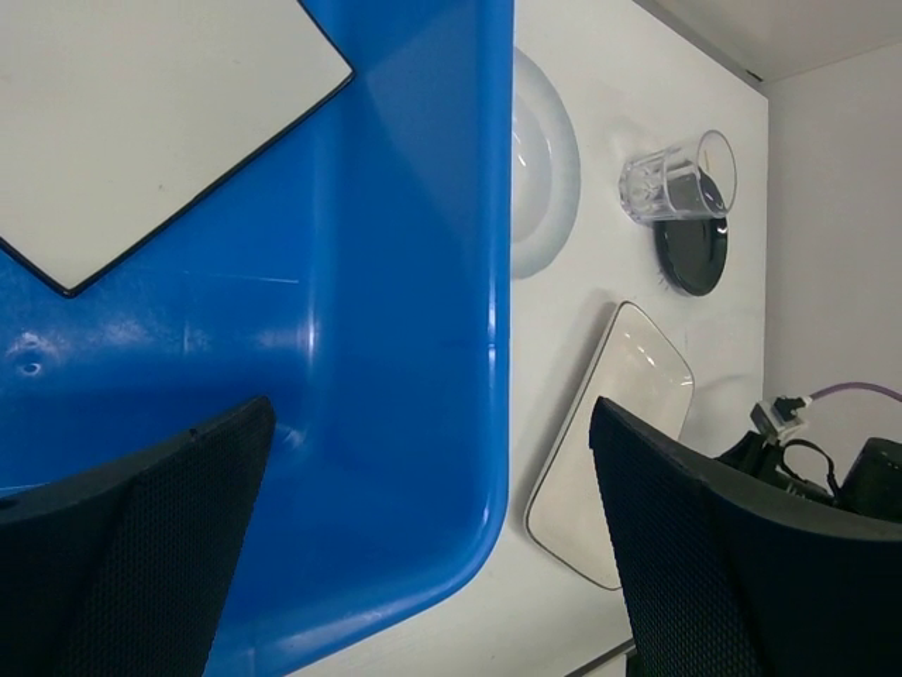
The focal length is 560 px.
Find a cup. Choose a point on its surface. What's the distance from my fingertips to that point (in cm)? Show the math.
Where the fingertips would meet: at (428, 405), depth ~ 14.9 cm
Cup: at (684, 182), depth ~ 52.7 cm
Forward = object depth - fingertip depth = 52.7 - 14.9 = 37.8 cm
Right of the fingertips ~ 22.9 cm
Down from the fingertips ~ -17.1 cm
Distance = sqrt(forward**2 + right**2 + down**2) = sqrt(37.8**2 + 22.9**2 + (-17.1)**2) = 47.4 cm
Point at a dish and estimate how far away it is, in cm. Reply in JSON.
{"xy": [637, 367], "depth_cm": 60.2}
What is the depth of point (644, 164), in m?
0.56
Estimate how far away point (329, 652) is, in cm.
21.3
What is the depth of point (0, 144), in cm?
24.4
